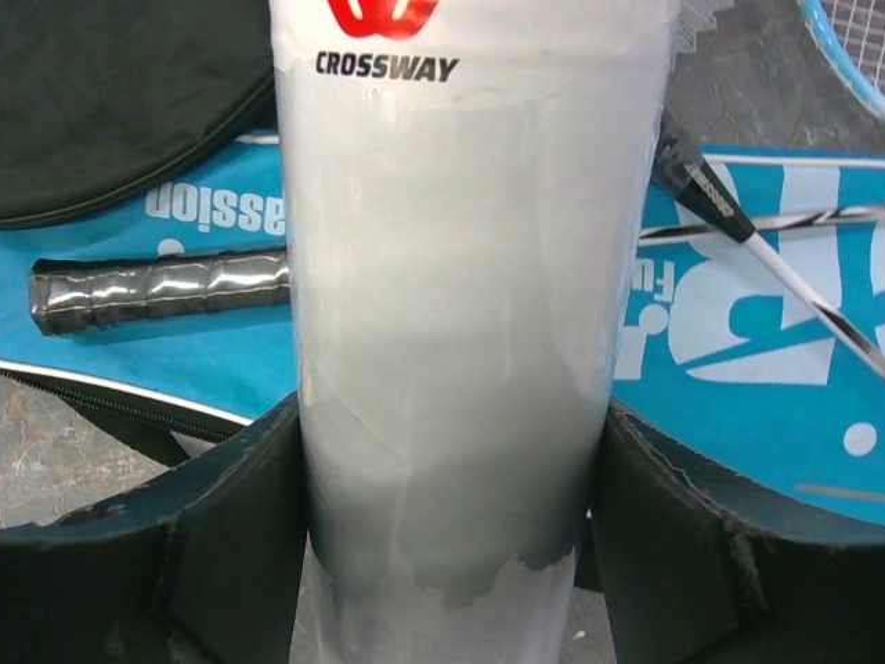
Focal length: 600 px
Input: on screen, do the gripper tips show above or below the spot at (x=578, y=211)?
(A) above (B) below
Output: B
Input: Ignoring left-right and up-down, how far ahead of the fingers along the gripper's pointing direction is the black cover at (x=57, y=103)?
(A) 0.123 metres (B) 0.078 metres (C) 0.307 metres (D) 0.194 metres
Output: A
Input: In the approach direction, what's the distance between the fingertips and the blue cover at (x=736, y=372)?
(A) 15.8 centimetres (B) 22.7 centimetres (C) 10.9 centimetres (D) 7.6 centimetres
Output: D
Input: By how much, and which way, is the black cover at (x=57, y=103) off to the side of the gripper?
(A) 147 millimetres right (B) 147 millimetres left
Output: B
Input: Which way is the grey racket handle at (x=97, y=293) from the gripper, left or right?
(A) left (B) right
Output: A
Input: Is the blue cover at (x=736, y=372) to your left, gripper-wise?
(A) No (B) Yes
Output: A
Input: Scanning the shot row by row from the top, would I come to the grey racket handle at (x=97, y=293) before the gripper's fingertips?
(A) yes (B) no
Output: A
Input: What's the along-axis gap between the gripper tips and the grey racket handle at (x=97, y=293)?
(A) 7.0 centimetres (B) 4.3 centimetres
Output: A
